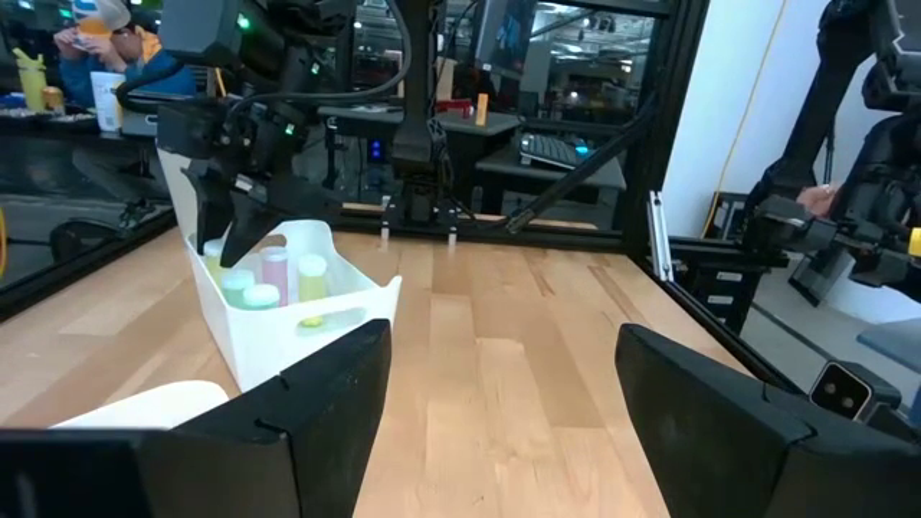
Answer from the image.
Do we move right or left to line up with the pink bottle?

Left

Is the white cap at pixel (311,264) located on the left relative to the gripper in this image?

Yes

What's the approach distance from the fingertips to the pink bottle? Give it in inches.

Approx. 13.4 inches

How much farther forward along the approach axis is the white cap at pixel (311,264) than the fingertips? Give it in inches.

Approx. 12.4 inches

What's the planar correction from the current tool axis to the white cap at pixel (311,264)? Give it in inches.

Left: 6.1 inches; down: 3.7 inches

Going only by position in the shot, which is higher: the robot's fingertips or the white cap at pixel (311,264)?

The white cap at pixel (311,264)

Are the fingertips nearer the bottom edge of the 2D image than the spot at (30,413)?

No

